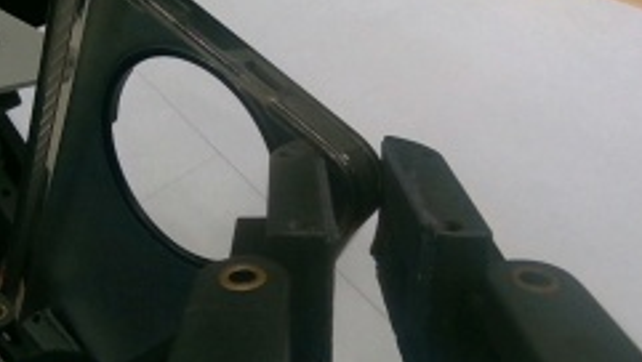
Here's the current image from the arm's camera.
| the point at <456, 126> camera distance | 35.7 centimeters. |
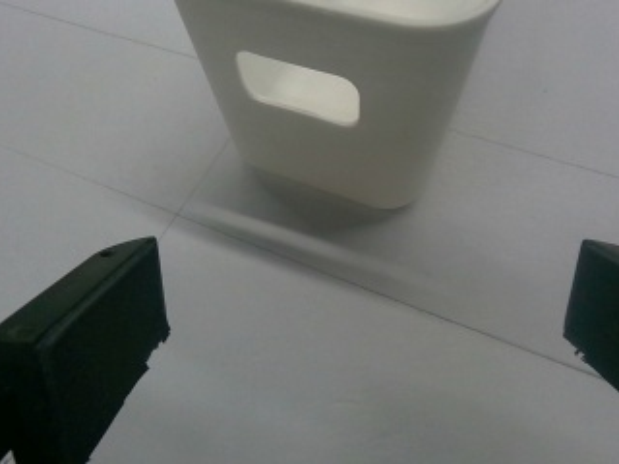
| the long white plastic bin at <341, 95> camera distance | 21.4 centimeters. |
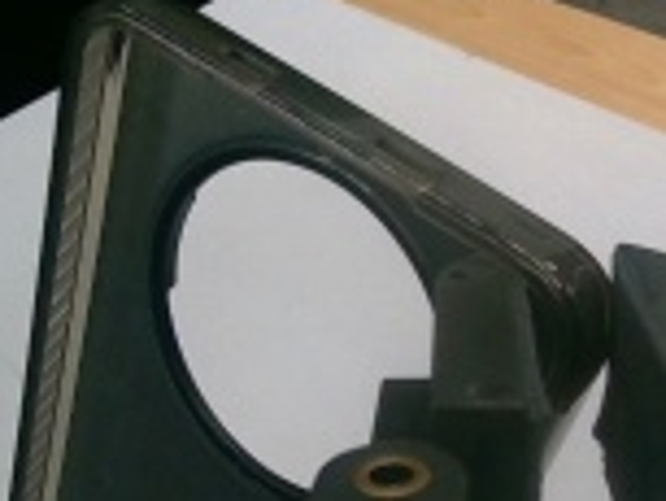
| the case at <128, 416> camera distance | 14.0 centimeters. |
